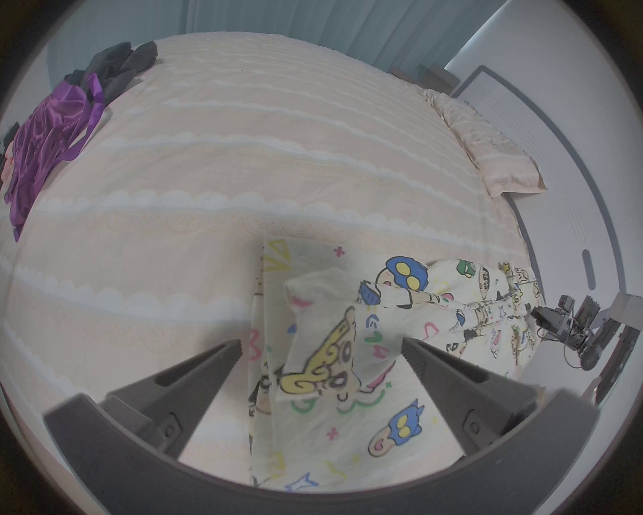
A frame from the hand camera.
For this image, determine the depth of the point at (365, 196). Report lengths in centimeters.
~16.0 centimeters.
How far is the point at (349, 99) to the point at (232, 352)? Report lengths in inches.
~16.0 inches.
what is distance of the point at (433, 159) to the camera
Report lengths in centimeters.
~27.9 centimeters.
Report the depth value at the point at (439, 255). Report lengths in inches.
~6.9 inches.
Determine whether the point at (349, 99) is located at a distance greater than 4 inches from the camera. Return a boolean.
True
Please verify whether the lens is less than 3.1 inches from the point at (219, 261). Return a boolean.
False
